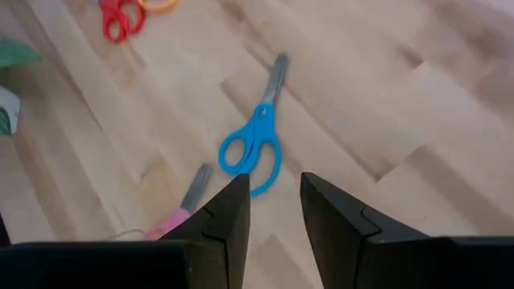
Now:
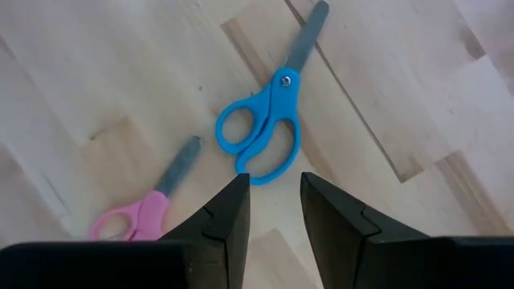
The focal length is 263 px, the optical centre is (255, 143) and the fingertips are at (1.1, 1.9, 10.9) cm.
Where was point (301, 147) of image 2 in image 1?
[282, 161]
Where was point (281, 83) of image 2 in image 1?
[260, 114]
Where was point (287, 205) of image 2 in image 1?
[281, 212]
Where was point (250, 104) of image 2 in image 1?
[240, 134]
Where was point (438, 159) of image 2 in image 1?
[406, 156]
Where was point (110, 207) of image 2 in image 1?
[152, 225]
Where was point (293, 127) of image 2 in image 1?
[273, 145]
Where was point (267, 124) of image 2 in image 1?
[254, 146]
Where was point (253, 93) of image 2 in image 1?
[241, 126]
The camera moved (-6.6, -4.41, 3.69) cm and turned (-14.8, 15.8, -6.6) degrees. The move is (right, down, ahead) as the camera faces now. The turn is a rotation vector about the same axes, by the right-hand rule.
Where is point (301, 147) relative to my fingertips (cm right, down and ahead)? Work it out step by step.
Match in image 1: (282, 161)
Lens distortion: small
Without the rotation = (282, 161) rotated by (14.8, -15.8, 6.6) degrees = (210, 91)
Parallax in x = 210 - 301 = -91 px
Pixels from centre = 210 - 255 = -45 px
Depth = (focal length × move right - pixels from centre × move ahead) / parallax = (263 × (-6.6) - (-45) × 3.69) / (-91) = (-1735.8 - (-166.05)) / (-91) = -1569.75 / (-91) = 17.2 cm
Right of the camera = (x - centre x) × depth / focal length = (301 - 255) × 17.2 / 263 = 3.0 cm
Down from the camera = (y - centre y) × depth / focal length = (147 - 143) × 17.2 / 263 = 0.3 cm
Offset = (right, down, depth) - fingertips = (3.0, 0.3, 17.2) - (1.1, 1.9, 10.9) = (1.9, -1.6, 6.3) cm
Between the fingers? no
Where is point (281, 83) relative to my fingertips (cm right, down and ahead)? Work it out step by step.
Match in image 1: (260, 114)
Lens distortion: small
Without the rotation = (260, 114) rotated by (14.8, -15.8, 6.6) degrees = (191, 35)
Parallax in x = 191 - 281 = -90 px
Pixels from centre = 191 - 255 = -64 px
Depth = (focal length × move right - pixels from centre × move ahead) / parallax = (263 × (-6.6) - (-64) × 3.69) / (-90) = (-1735.8 - (-236.16)) / (-90) = -1499.64 / (-90) = 16.7 cm
Right of the camera = (x - centre x) × depth / focal length = (281 - 255) × 16.7 / 263 = 1.7 cm
Down from the camera = (y - centre y) × depth / focal length = (83 - 143) × 16.7 / 263 = -3.8 cm
Offset = (right, down, depth) - fingertips = (1.7, -3.8, 16.7) - (1.1, 1.9, 10.9) = (0.6, -5.7, 5.8) cm
Between the fingers? no
